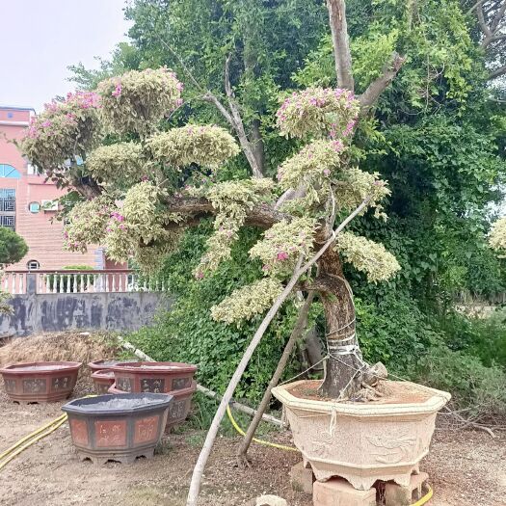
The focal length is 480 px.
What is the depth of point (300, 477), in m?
2.877
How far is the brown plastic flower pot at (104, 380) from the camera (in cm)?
499.6
